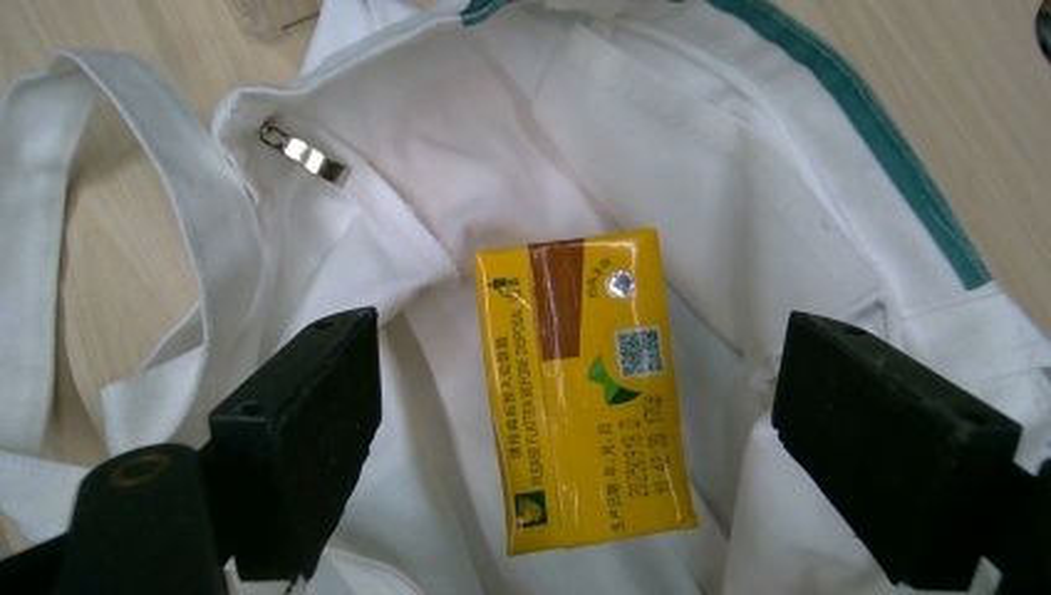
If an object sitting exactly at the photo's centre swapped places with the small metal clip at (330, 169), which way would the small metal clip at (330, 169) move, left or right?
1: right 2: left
1
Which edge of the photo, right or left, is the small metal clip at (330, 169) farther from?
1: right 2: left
1
